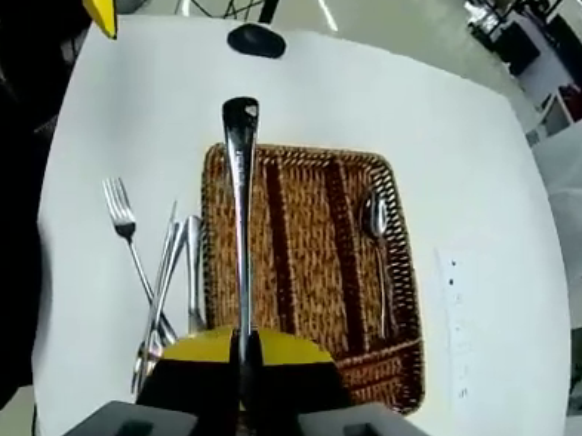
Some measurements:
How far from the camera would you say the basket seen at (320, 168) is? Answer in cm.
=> Approximately 42 cm
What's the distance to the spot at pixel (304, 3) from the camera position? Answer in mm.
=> Approximately 1985 mm
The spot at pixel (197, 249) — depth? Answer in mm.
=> Approximately 347 mm
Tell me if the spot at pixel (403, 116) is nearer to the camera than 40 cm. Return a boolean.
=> False
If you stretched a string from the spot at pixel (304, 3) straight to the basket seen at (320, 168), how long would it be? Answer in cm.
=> Approximately 220 cm
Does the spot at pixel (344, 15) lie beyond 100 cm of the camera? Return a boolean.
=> True
